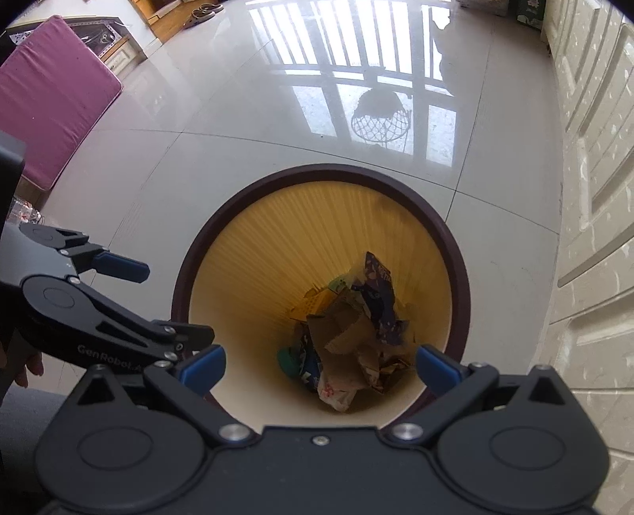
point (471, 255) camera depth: 18.1 inches
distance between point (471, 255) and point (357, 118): 16.1 inches
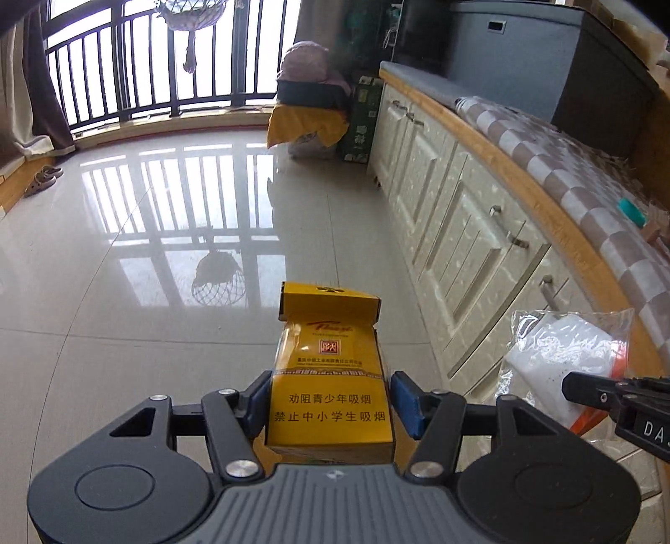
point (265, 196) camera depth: 45.6 inches
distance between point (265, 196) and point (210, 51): 47.7 inches
